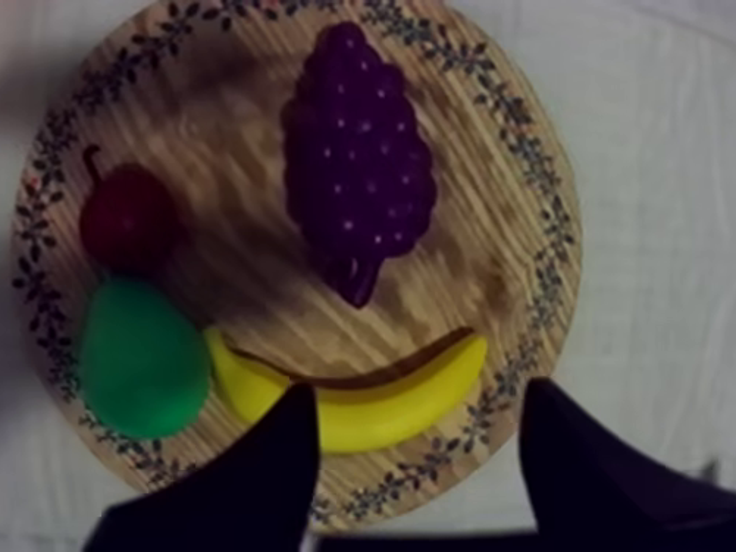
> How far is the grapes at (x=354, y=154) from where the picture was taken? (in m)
0.254m.
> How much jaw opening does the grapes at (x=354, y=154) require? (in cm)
7.4cm.
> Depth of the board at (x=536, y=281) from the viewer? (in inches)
13.2in.
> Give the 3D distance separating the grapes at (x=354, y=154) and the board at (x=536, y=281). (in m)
0.141m.
